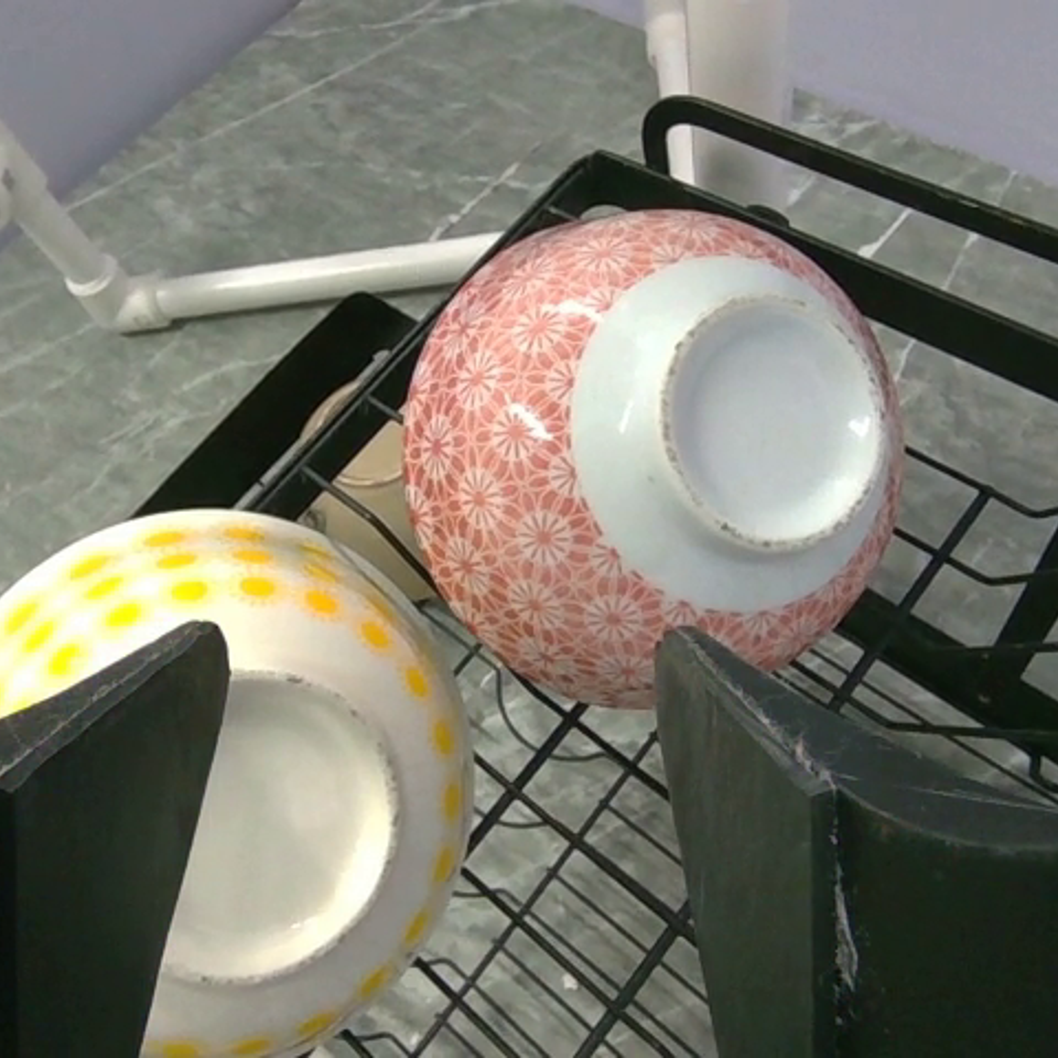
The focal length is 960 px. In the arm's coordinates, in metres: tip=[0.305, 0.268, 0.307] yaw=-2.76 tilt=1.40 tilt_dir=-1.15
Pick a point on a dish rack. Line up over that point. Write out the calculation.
Dish rack: pixel (552, 970)
Going straight down, the gripper lands at: (625, 913)
Offset right in the picture ≈ -0.032 m
Offset up in the picture ≈ -0.021 m
Picture right, in the arm's axes = (cos(yaw), sin(yaw)) = (cos(-2.76), sin(-2.76)) = (-0.928, -0.372)
Picture up, in the arm's axes = (-sin(yaw), cos(yaw)) = (0.372, -0.928)
Move = offset right × picture right + offset up × picture up = -0.032 × (-0.928, -0.372) + (-0.021) × (0.372, -0.928) = (0.022, 0.031) m
New position = tip + move = (0.305, 0.268) + (0.022, 0.031) = (0.327, 0.299) m
Distance to move = √(0.022² + 0.031²) = 0.038 m
Lined up before the move (within 0.02 m)? 0.038 ≥ 0.02, so no
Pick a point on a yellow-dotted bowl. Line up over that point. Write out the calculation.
Yellow-dotted bowl: pixel (338, 787)
Going straight down, the gripper lands at: (625, 913)
Offset right in the picture ≈ -0.026 m
Offset up in the picture ≈ -0.013 m (measured parallel to the ground, though from here the point appears above the landing spot)
Picture right, in the arm's axes = (cos(yaw), sin(yaw)) = (cos(-2.76), sin(-2.76)) = (-0.928, -0.372)
Picture up, in the arm's axes = (-sin(yaw), cos(yaw)) = (0.372, -0.928)
Move = offset right × picture right + offset up × picture up = -0.026 × (-0.928, -0.372) + (-0.013) × (0.372, -0.928) = (0.019, 0.022) m
New position = tip + move = (0.305, 0.268) + (0.019, 0.022) = (0.324, 0.290) m
Distance to move = √(0.019² + 0.022²) = 0.029 m
Lined up before the move (within 0.02 m)? 0.029 ≥ 0.02, so no
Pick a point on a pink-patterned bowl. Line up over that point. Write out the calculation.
Pink-patterned bowl: pixel (655, 413)
Going straight down, the gripper lands at: (625, 913)
Offset right in the picture ≈ 0.037 m
Offset up in the picture ≈ 0.043 m
Picture right, in the arm's axes = (cos(yaw), sin(yaw)) = (cos(-2.76), sin(-2.76)) = (-0.928, -0.372)
Picture up, in the arm's axes = (-sin(yaw), cos(yaw)) = (0.372, -0.928)
Move = offset right × picture right + offset up × picture up = 0.037 × (-0.928, -0.372) + 0.043 × (0.372, -0.928) = (-0.018, -0.054) m
New position = tip + move = (0.305, 0.268) + (-0.018, -0.054) = (0.287, 0.214) m
Distance to move = √((-0.018)² + (-0.054)²) = 0.057 m
Lined up before the move (within 0.02 m)? 0.057 ≥ 0.02, so no
